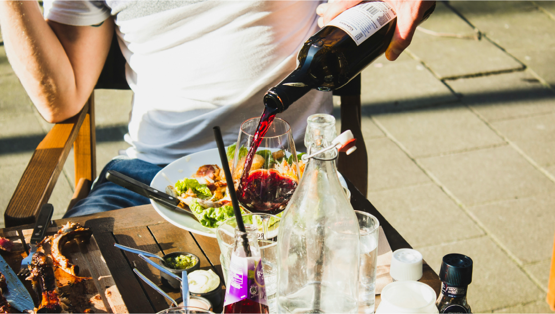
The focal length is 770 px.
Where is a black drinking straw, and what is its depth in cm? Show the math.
Pixel: (228, 178)
Endpoints: (215, 126), (242, 232)
Span in pixels = sqrt((242 - 215)^2 + (232 - 126)^2) = 109 px
Physical span ≈ 11.7 cm
Distance from the camera = focal length * physical span / span in pixels = 770 * 11.7 / 109 = 82.7 cm
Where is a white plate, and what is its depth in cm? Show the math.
Pixel: (178, 175)
Endpoints: (152, 203), (338, 173)
Span in pixels = sqrt((338 - 152)^2 + (203 - 173)^2) = 188 px
Physical span ≈ 29.9 cm
Distance from the camera = focal length * physical span / span in pixels = 770 * 29.9 / 188 = 122.5 cm
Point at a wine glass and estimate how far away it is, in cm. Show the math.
Pixel: (266, 168)
Endpoints: (259, 117), (265, 233)
Span in pixels = sqrt((265 - 259)^2 + (233 - 117)^2) = 116 px
Physical span ≈ 15.5 cm
Distance from the camera = focal length * physical span / span in pixels = 770 * 15.5 / 116 = 102.9 cm
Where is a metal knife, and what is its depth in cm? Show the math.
Pixel: (146, 191)
Endpoints: (106, 173), (199, 221)
Span in pixels = sqrt((199 - 106)^2 + (221 - 173)^2) = 105 px
Physical span ≈ 15.5 cm
Distance from the camera = focal length * physical span / span in pixels = 770 * 15.5 / 105 = 113.7 cm
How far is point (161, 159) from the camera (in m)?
1.431
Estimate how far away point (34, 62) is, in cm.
139.0
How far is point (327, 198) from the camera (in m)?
0.876
